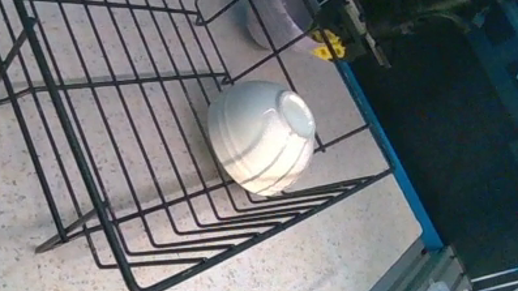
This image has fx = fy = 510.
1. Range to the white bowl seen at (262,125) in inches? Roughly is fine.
Looks like 18 inches.
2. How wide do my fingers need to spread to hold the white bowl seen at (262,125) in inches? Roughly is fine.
Approximately 4 inches.
